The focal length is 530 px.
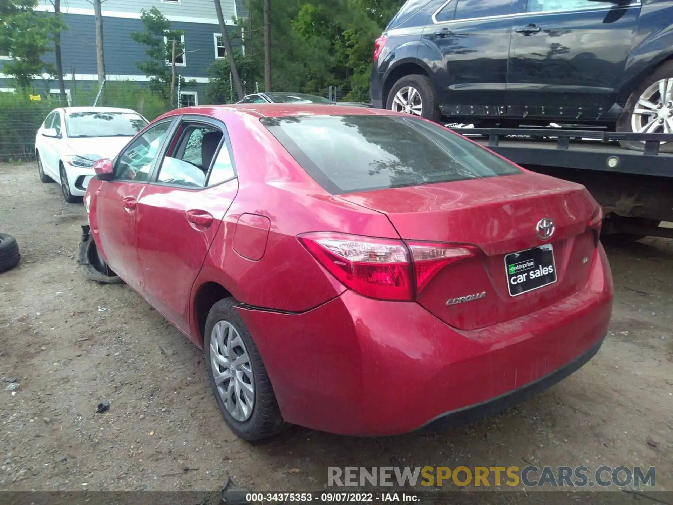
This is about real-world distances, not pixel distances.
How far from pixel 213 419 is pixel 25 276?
3.51 m

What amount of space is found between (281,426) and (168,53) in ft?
83.4

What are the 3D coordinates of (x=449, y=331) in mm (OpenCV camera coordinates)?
(435, 304, 2035)

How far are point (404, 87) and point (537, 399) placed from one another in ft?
14.1

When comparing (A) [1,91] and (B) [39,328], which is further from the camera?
(A) [1,91]

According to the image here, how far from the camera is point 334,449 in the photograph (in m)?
2.70

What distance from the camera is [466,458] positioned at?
2627mm

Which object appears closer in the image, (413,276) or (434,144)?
(413,276)

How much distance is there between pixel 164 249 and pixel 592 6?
4.02 m

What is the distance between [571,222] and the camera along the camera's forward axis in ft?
7.90

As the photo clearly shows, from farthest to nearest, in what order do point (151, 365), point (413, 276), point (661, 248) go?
point (661, 248) > point (151, 365) > point (413, 276)

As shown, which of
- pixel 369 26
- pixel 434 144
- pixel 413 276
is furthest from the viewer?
pixel 369 26

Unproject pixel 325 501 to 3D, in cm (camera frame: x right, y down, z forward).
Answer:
(-5, 112, 237)

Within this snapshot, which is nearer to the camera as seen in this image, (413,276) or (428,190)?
(413,276)

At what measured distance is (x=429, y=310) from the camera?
201 cm

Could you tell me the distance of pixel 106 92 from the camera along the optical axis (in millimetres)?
17609

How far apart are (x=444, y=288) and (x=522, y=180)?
97cm

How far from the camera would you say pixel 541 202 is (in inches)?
91.8

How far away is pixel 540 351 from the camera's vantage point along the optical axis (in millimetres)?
2242

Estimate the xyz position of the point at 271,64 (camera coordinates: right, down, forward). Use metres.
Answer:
(-2.52, -7.24, 20.36)

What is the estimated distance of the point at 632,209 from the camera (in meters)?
4.41

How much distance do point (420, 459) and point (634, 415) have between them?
1.29 metres

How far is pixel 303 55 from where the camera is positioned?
73.0 feet
